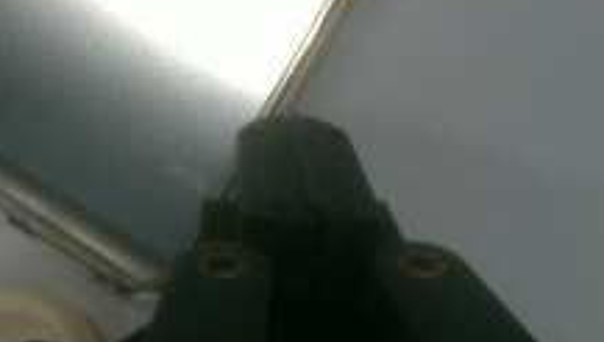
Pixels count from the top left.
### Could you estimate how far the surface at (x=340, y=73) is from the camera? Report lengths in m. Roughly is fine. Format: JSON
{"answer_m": 0.12}

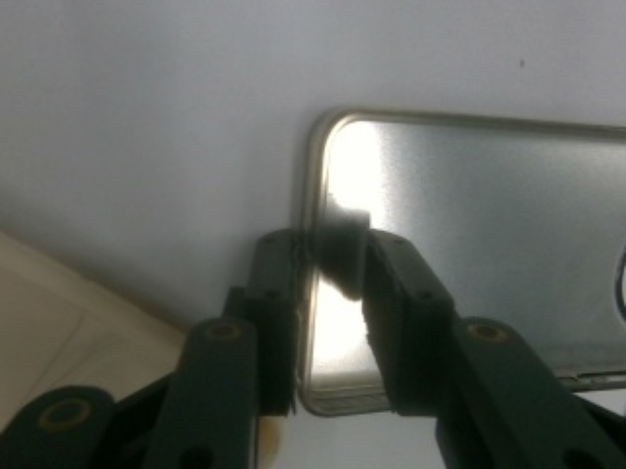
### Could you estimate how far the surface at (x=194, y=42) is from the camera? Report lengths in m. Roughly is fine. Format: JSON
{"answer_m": 0.09}

